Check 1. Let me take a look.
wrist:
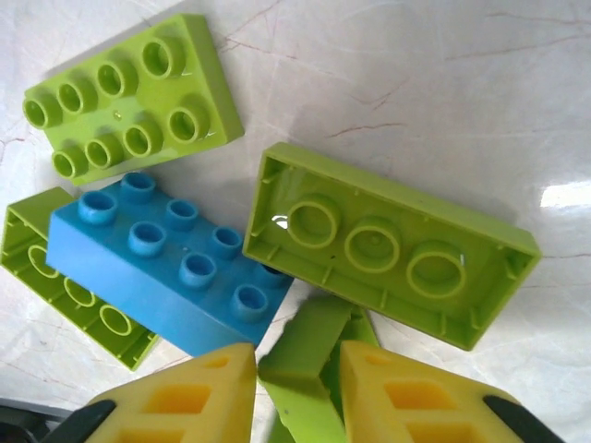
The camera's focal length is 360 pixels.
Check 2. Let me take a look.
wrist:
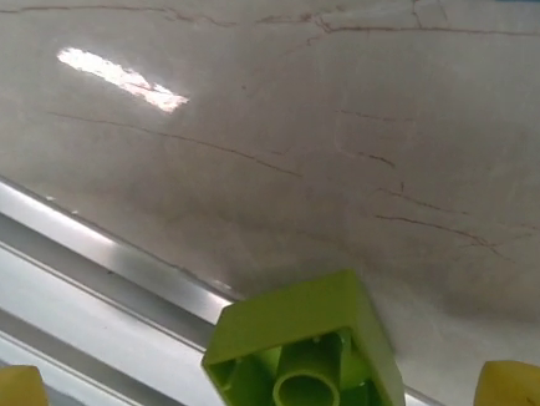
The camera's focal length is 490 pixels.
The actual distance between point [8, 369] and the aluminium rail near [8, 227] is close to 47 mm.
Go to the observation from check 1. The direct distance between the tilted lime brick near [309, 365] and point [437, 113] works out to 64 mm.
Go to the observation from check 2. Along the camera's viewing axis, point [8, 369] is 84 mm out.
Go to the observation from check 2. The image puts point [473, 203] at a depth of 99 mm.
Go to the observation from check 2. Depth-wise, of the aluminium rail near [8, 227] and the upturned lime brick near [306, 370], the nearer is the upturned lime brick.
